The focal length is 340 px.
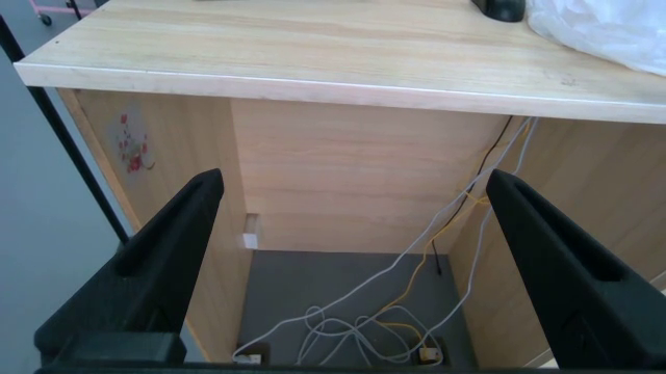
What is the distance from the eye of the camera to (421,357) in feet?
3.406

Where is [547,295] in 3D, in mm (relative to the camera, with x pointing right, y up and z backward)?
(62, -29, -97)

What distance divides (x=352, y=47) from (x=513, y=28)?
21.6 centimetres

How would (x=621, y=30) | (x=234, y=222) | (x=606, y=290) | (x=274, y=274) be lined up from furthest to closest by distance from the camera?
(x=274, y=274) > (x=234, y=222) > (x=621, y=30) > (x=606, y=290)

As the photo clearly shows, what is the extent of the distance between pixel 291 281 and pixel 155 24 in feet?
3.070

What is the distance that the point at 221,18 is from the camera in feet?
1.141

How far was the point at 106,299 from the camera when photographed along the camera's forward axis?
7.3 cm

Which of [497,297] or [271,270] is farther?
[271,270]

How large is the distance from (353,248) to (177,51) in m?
1.015

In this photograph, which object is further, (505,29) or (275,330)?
(275,330)

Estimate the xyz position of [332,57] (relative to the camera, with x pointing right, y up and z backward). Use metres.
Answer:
(0.001, 0.123, -0.306)

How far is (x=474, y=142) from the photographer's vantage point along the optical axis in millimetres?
906

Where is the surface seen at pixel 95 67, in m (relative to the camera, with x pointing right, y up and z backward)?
(-0.183, 0.099, -0.263)

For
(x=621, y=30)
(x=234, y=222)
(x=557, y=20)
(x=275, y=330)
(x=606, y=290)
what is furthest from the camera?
(x=275, y=330)

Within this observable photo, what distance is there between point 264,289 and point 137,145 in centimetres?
80.4

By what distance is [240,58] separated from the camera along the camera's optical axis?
292mm

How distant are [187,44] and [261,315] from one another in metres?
0.926

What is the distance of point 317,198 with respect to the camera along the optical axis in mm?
1036

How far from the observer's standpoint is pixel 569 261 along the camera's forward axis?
0.290 feet

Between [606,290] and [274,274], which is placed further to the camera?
[274,274]

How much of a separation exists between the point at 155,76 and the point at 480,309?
1065 millimetres

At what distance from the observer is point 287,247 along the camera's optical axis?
1.213m

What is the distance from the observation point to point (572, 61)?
343 millimetres
